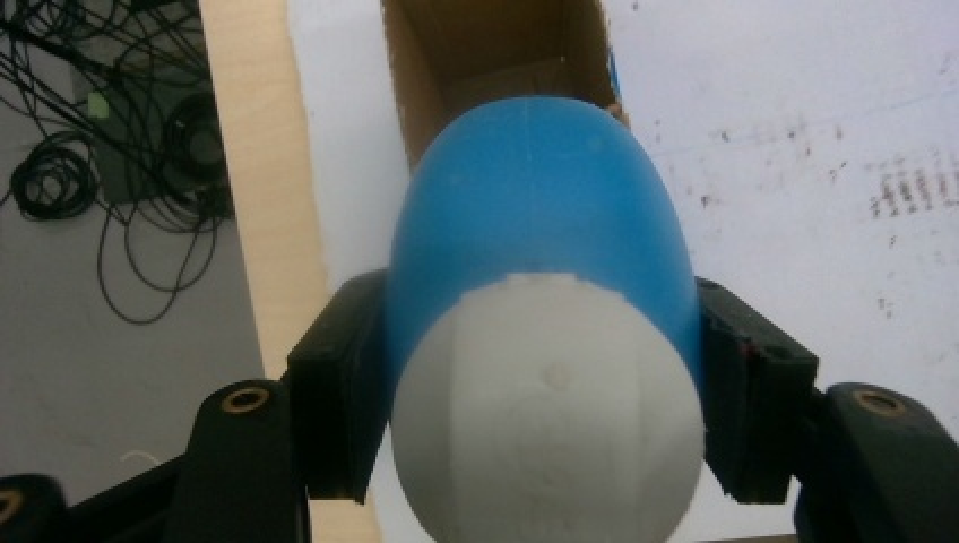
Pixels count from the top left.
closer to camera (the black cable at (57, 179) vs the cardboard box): the cardboard box
